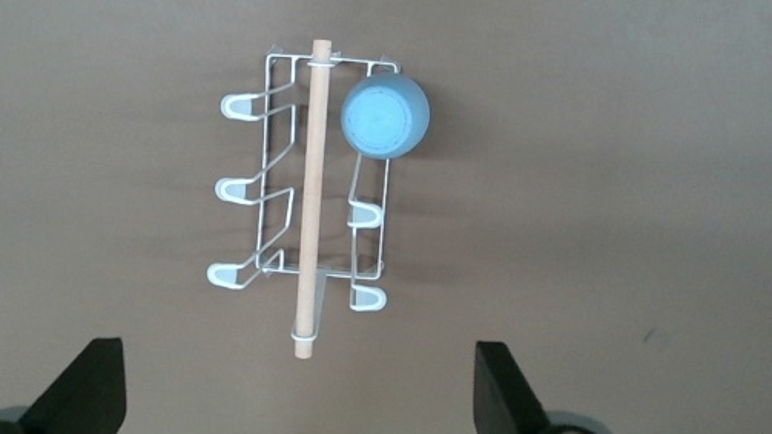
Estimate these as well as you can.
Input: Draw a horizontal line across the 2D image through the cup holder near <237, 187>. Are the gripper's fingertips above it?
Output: no
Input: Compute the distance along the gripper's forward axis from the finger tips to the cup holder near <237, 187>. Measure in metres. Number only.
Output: 0.313
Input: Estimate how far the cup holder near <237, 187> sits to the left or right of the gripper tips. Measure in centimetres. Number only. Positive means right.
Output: -6.9
